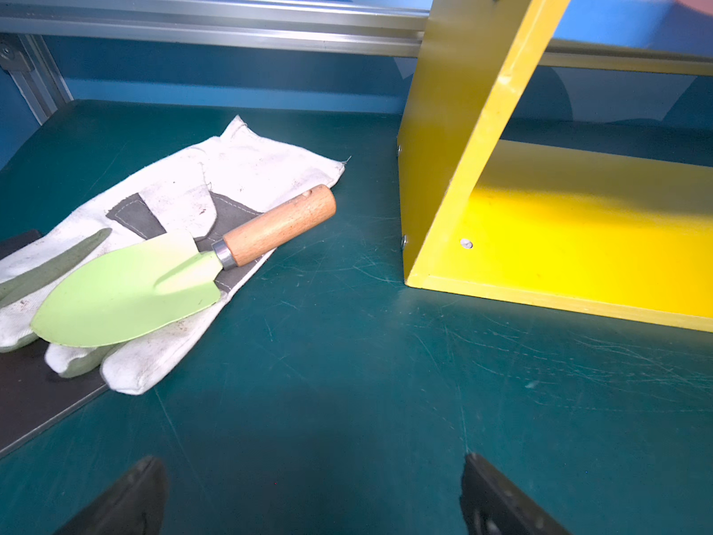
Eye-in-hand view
(1) Before grasping the green trowel at (145, 285), what lateral and vertical alignment move is needed (mm)?
Solution: 103 millimeters to the left and 8 millimeters up.
(2) Is the glove at (255, 171) leftwards compared to the claw? Answer yes or no.
Solution: yes
(3) After a 200 millimeters push forward along its pointing axis, is the end effector still shy of the green trowel at (145, 285)? Answer yes or no.
Solution: no
(4) Need depth of the glove at (255, 171) from the camera. [mm]
Solution: Its depth is about 271 millimeters.
(5) How far do you have to raise or lower the gripper, in its own frame, to point straight at the glove at (255, 171) (mm)?
Solution: Moving 55 millimeters up aligns it.
